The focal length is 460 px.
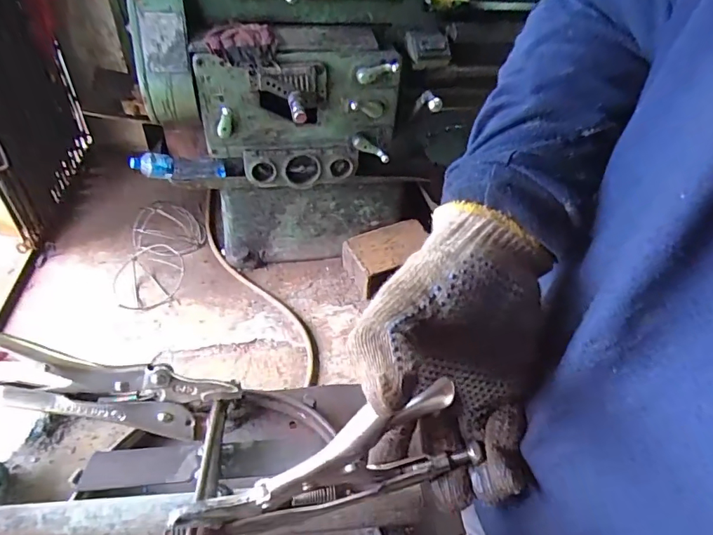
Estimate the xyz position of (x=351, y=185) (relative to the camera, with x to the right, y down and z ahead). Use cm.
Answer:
(-1.8, -28.2, 160.2)

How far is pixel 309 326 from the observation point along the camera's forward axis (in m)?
1.541

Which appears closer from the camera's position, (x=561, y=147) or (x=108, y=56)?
(x=561, y=147)

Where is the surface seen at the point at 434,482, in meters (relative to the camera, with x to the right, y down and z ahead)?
(0.046, 0.128, 0.276)

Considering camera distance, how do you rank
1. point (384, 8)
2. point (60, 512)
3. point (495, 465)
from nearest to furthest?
point (495, 465) < point (60, 512) < point (384, 8)

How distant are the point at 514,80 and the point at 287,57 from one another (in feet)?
3.342

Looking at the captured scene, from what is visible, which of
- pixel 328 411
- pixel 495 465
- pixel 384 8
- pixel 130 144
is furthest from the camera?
pixel 130 144

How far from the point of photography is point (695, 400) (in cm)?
20.0

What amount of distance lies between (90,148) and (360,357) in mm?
2348

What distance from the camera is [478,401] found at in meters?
0.268

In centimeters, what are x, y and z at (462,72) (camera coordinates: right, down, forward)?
(31.2, -57.5, 137.3)

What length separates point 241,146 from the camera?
4.391 feet

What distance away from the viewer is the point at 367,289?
154.6 centimetres

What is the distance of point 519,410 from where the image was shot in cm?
28.0

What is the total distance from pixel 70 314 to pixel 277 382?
2.383 ft

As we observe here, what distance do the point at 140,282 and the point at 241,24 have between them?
92.0cm

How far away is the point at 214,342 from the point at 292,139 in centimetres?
67.2

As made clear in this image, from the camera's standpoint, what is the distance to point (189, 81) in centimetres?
119.1

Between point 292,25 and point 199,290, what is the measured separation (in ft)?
2.960

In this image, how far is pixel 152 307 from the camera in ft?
5.148

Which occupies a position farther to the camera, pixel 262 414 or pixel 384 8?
pixel 384 8

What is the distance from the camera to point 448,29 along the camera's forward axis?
1.334 m

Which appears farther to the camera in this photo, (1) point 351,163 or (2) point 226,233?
(2) point 226,233
